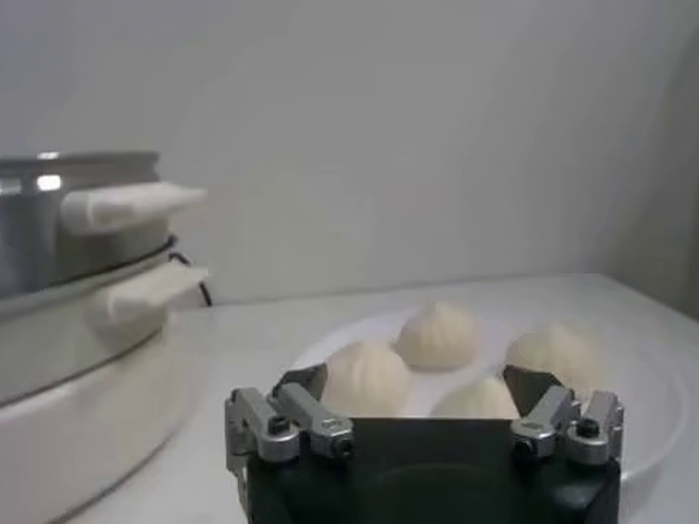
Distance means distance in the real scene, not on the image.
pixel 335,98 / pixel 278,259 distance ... 22 centimeters
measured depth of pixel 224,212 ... 62 centimeters
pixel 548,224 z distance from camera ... 66 centimeters
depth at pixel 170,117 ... 59 centimeters
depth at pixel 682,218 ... 67 centimeters
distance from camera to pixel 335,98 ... 59 centimeters
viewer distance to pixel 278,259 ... 64 centimeters
